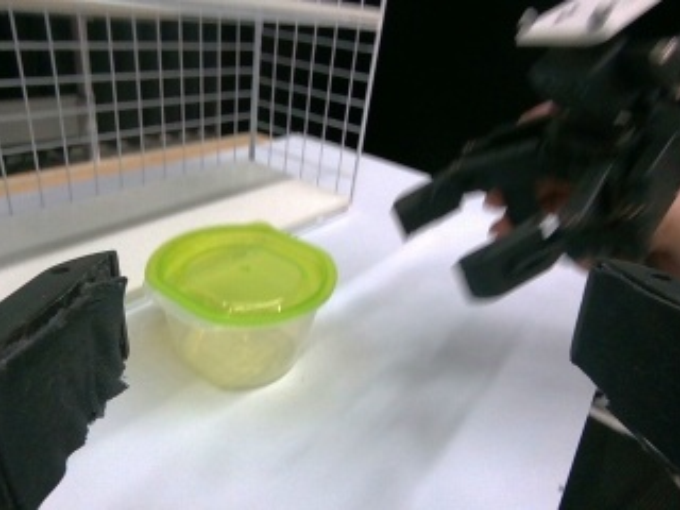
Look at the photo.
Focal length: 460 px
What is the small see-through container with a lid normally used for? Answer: It is normally used for storing food.
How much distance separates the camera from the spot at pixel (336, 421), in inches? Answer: Roughly 10.1 in from the viewpoint.
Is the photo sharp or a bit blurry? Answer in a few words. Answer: A bit blurry
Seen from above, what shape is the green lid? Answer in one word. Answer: Round
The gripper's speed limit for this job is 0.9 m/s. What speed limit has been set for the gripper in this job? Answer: The gripper's speed limit is 0.9 m/s.
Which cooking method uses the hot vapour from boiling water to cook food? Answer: Steaming
